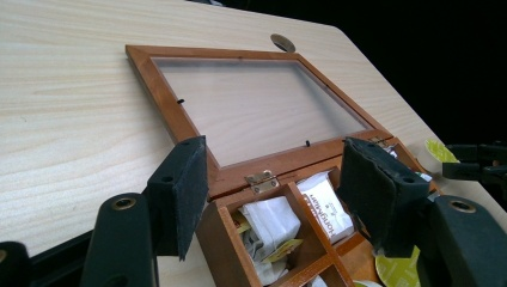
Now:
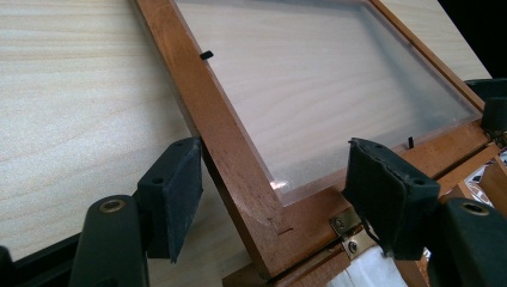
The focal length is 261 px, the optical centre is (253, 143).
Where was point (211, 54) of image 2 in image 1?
[183, 100]
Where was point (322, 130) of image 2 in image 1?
[261, 145]
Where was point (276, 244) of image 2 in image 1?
[214, 185]
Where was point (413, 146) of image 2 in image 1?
[309, 146]
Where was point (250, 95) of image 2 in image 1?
[211, 124]
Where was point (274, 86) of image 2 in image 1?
[227, 119]
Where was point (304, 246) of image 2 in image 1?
[229, 187]
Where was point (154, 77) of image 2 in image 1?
[151, 116]
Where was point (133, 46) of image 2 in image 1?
[138, 99]
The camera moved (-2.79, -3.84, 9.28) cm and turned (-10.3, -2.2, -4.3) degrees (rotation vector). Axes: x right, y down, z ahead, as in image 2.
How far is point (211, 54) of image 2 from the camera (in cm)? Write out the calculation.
In image 1: (183, 100)
Lens distortion: small
Without the rotation = (183, 100) rotated by (10.3, 2.2, 4.3) degrees = (196, 45)
Disparity in x = 196 - 211 = -15 px
Pixels from centre = 196 - 253 = -57 px
Depth = (focal length · move right - pixels from centre · move ahead) / disparity = (261 · (-2.79) - (-57) · 9.28) / (-15) = (-728.19 - (-528.96)) / (-15) = -199.23 / (-15) = 13.3 cm
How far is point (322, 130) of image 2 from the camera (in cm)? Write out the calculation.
In image 1: (261, 145)
Lens distortion: small
Without the rotation = (261, 145) rotated by (10.3, 2.2, 4.3) degrees = (273, 99)
Disparity in x = 273 - 322 = -49 px
Pixels from centre = 273 - 253 = 20 px
Depth = (focal length · move right - pixels from centre · move ahead) / disparity = (261 · (-2.79) - 20 · 9.28) / (-49) = (-728.19 - 185.6) / (-49) = -913.79 / (-49) = 18.6 cm
